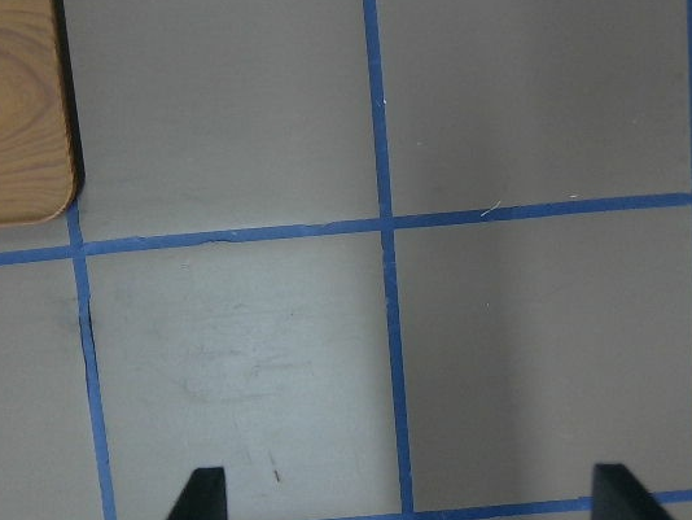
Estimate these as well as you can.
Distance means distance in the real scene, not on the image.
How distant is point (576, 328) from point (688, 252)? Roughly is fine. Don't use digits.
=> ten centimetres
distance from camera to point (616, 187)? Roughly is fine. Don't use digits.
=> forty-five centimetres
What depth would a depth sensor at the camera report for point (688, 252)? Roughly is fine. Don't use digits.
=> forty-six centimetres
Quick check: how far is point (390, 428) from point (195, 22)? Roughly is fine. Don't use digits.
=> thirty-five centimetres
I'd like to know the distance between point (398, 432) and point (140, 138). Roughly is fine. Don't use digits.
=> thirty centimetres
